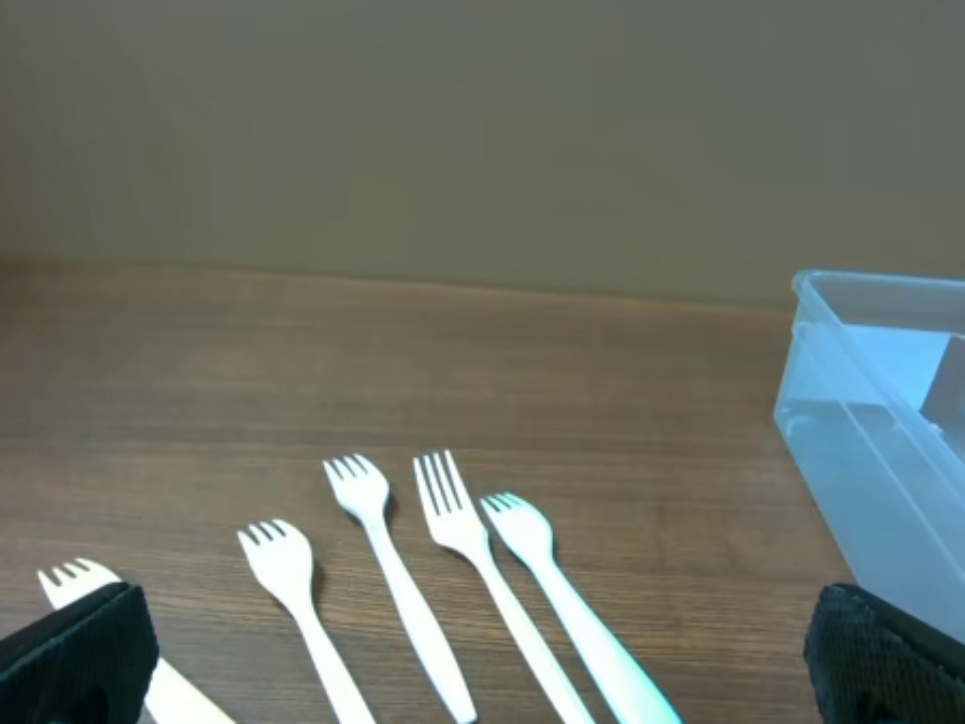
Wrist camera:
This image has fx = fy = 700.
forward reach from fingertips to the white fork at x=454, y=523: 0.21 m.
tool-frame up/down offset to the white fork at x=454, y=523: 0.15 m down.
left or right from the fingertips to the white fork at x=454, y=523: Left.
